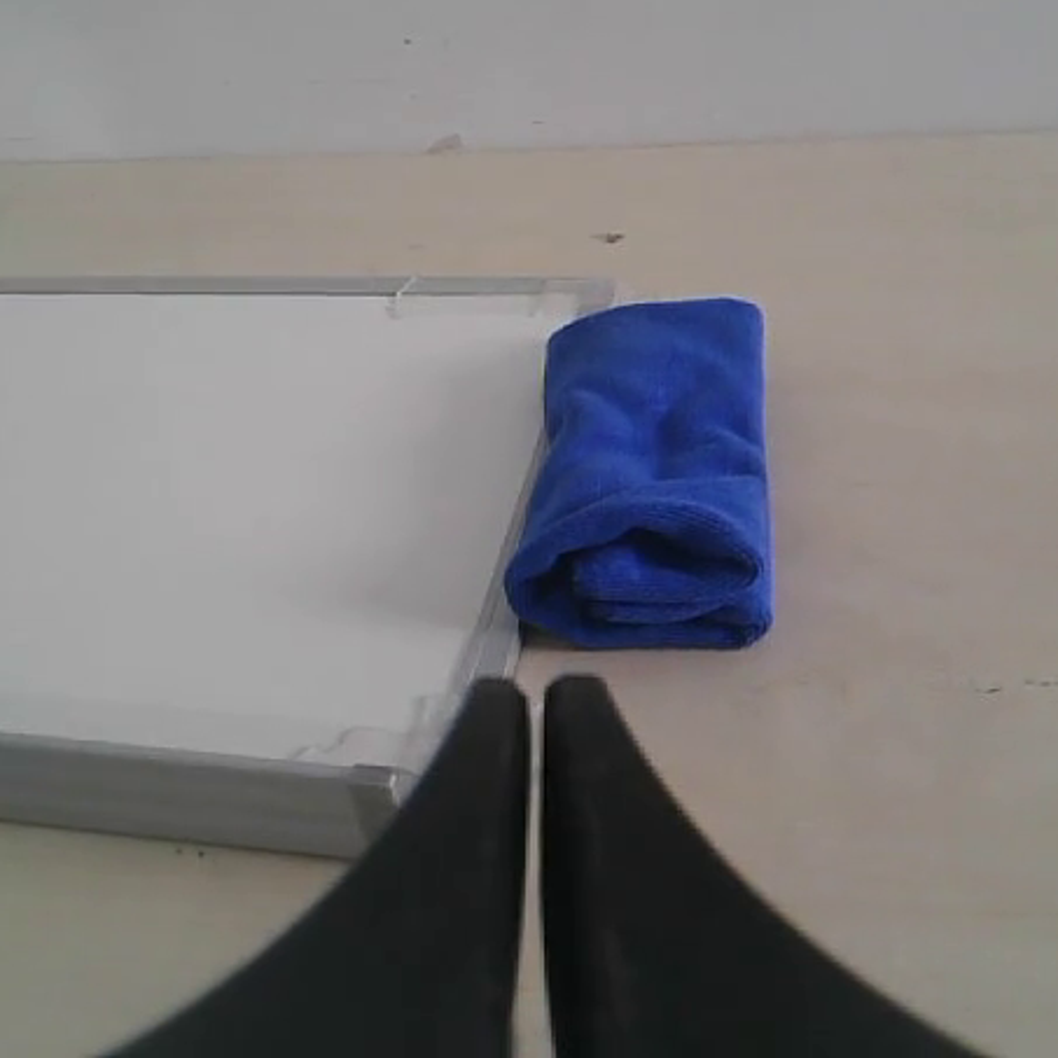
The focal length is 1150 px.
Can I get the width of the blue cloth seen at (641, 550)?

3.0 inches.

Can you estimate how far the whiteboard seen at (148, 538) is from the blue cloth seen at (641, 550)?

7.5 inches.

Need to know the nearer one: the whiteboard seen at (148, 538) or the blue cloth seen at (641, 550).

The blue cloth.

